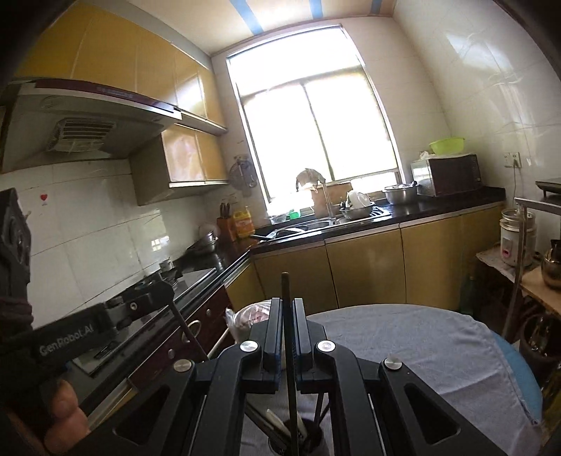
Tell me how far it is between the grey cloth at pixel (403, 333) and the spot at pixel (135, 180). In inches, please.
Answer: That's roughly 59.6 in.
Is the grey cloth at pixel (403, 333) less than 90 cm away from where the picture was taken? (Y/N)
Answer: Y
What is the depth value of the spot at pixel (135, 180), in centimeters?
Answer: The depth is 105.8 cm.
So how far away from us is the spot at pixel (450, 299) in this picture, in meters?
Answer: Depth: 1.054 m.
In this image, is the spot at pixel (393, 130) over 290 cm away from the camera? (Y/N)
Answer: N
